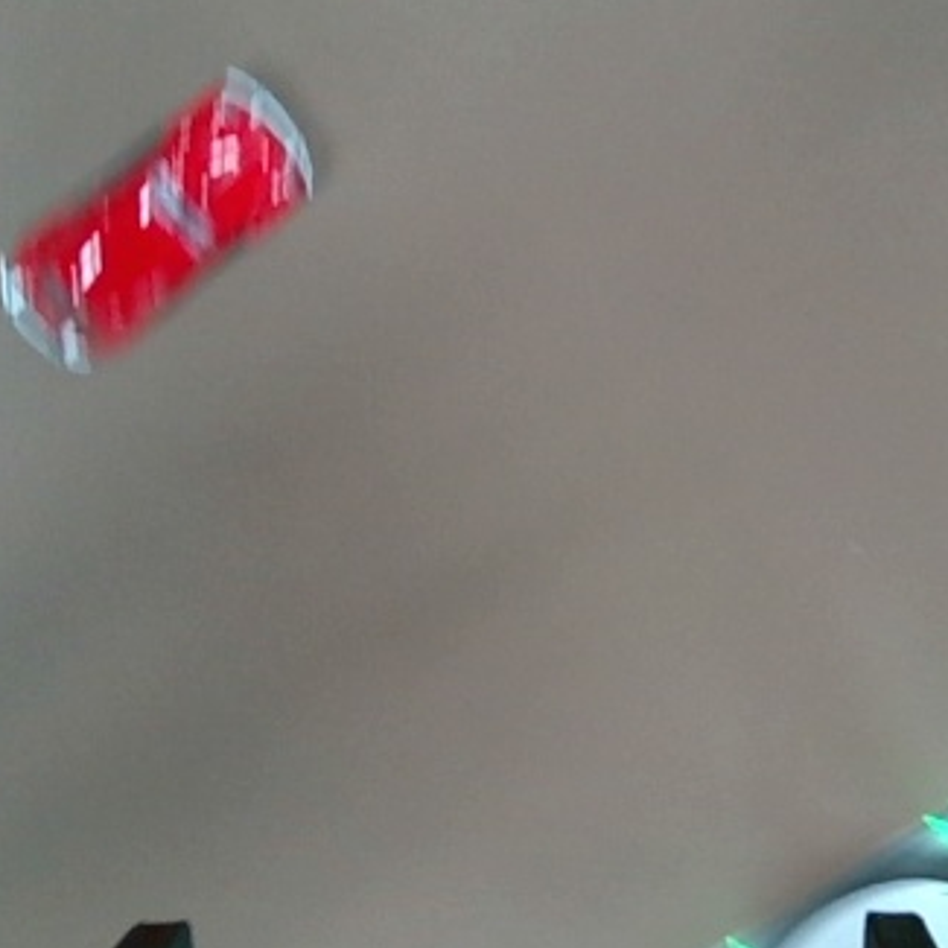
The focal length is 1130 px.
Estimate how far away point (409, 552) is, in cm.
48.4
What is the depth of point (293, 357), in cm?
43.6
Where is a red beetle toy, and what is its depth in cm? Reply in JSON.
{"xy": [156, 223], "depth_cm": 40.1}
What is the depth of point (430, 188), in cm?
41.7
